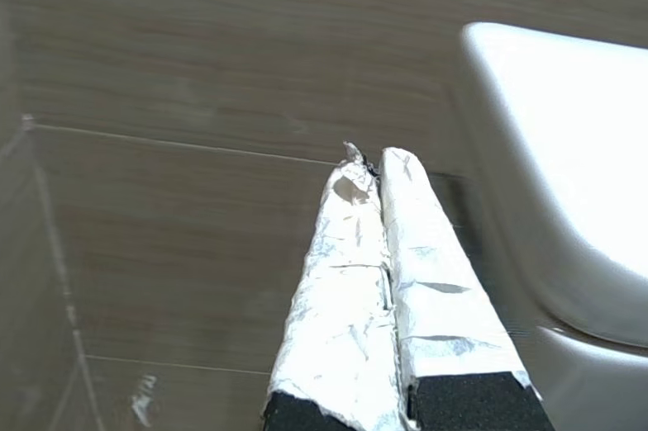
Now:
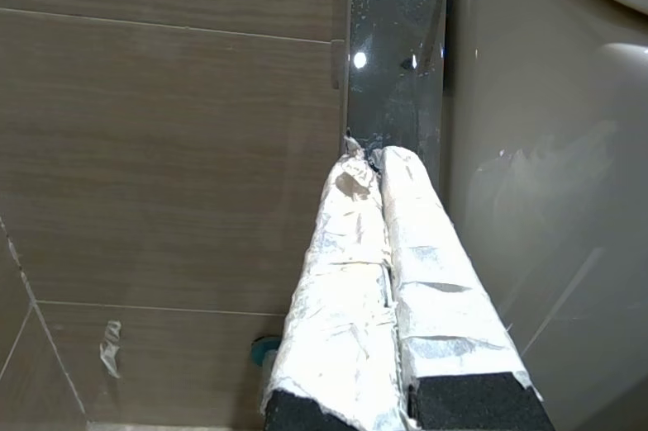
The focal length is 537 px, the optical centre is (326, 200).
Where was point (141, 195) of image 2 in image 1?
[188, 274]
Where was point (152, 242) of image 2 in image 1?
[192, 311]
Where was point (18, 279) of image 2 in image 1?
[74, 337]
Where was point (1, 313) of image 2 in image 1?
[53, 365]
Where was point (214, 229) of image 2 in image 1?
[245, 302]
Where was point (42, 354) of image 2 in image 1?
[81, 401]
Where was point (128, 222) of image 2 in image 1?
[174, 295]
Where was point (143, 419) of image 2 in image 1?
out of view
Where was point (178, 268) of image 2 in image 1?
[211, 333]
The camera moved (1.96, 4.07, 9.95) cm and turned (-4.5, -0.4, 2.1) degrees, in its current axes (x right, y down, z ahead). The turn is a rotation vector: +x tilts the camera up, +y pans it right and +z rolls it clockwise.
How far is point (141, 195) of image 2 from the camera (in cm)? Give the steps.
Same point in image 1: (188, 274)
Lens distortion: small
With the camera's turn undone = (188, 274) rotated by (4.5, 0.4, -2.1) degrees = (195, 236)
Shift in x = 195 - 141 = 54 px
Pixels from centre = 195 - 326 = -131 px
Depth = (focal length * move right - pixels from centre * move ahead) / shift = (537 * 1.96 - (-131) * 9.95) / 54 = (1052.52 - (-1303.45)) / 54 = 2355.97 / 54 = 43.6 cm
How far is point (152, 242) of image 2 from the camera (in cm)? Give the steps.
Same point in image 1: (192, 311)
Lens distortion: small
With the camera's turn undone = (192, 311) rotated by (4.5, 0.4, -2.1) degrees = (201, 272)
Shift in x = 201 - 152 = 49 px
Pixels from centre = 201 - 326 = -125 px
Depth = (focal length * move right - pixels from centre * move ahead) / shift = (537 * 1.96 - (-125) * 9.95) / 49 = (1052.52 - (-1243.75)) / 49 = 2296.27 / 49 = 46.9 cm
